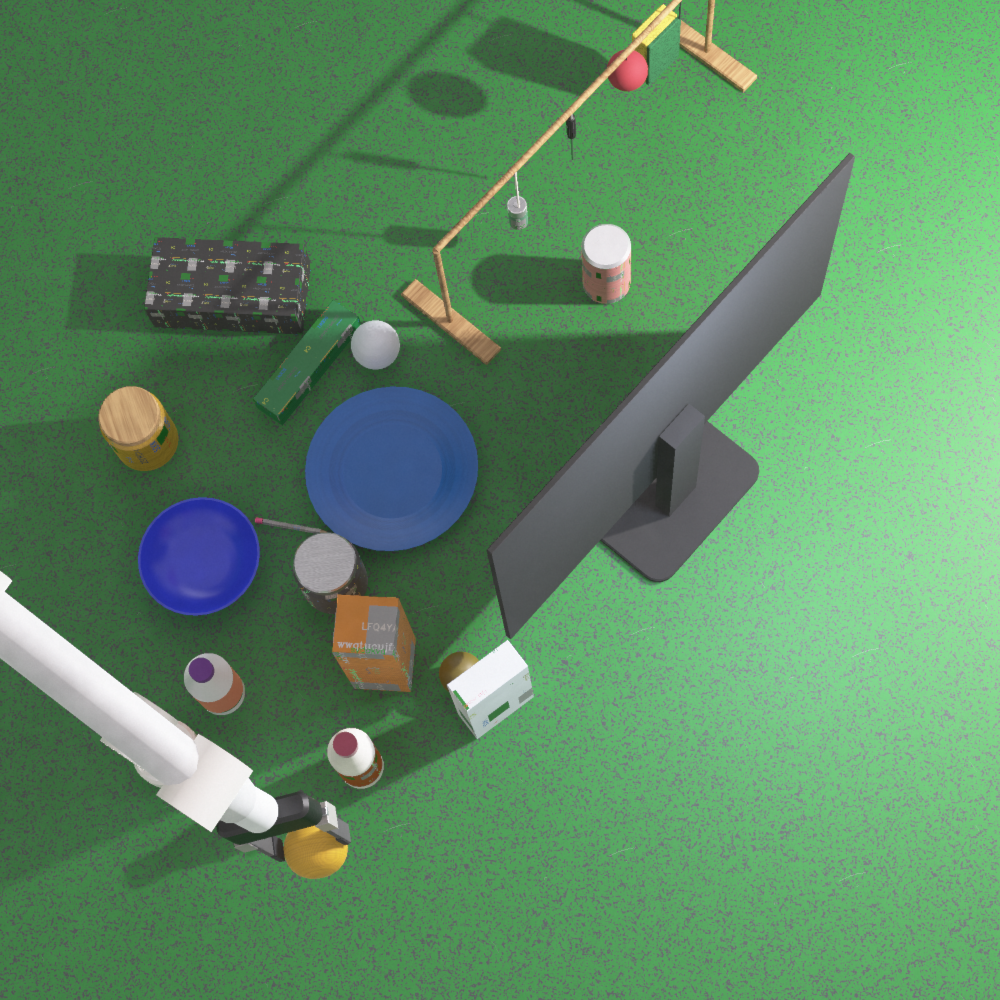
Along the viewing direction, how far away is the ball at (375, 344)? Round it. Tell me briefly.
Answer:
2.6 m.
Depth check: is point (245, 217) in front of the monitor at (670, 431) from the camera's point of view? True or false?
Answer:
false
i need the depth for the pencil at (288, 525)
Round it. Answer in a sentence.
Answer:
The pencil at (288, 525) sits about 2.5 m away.
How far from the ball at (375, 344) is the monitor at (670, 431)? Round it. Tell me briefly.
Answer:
Somewhere around 0.5 m.
